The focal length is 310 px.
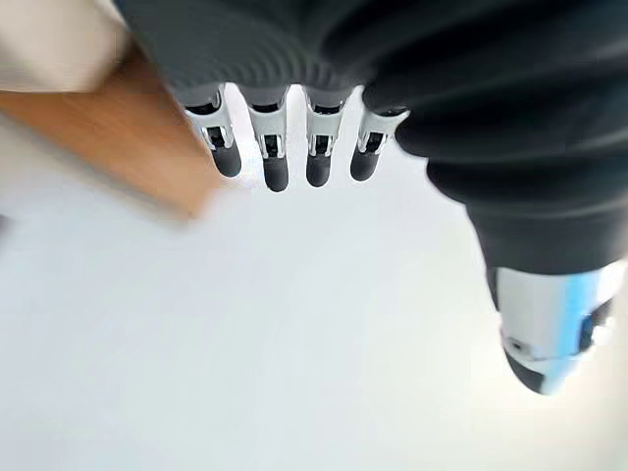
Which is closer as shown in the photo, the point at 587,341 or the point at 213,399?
the point at 587,341

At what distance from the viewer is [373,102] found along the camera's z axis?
0.352 feet

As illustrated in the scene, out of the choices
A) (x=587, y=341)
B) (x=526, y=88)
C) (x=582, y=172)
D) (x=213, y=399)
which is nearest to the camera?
(x=526, y=88)

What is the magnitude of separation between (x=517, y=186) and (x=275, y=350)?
23.79 inches

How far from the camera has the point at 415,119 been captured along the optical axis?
0.349ft

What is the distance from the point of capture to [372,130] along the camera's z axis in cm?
17.6

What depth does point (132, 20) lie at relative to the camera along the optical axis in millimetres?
88

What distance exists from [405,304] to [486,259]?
606 mm

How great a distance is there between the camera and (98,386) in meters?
0.543

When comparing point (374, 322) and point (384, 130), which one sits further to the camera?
point (374, 322)

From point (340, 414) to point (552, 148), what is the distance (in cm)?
68.5

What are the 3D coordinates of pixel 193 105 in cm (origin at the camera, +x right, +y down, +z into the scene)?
(-6.3, -7.4, 15.4)

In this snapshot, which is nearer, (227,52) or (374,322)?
(227,52)

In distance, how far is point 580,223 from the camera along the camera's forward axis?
10.5cm

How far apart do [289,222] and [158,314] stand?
12.65 inches

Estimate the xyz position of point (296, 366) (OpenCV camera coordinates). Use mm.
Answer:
(-50, 238, 645)

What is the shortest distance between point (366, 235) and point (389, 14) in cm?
66.6

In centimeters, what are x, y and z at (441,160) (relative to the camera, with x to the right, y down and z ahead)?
(4.3, -3.4, 11.1)

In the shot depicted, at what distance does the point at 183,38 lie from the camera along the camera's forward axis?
0.318ft

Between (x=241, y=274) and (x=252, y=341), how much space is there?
141mm

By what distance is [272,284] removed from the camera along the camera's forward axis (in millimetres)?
659

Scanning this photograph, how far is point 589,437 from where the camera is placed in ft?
2.771

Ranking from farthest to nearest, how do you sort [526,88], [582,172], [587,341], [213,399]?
[213,399] > [587,341] > [582,172] > [526,88]
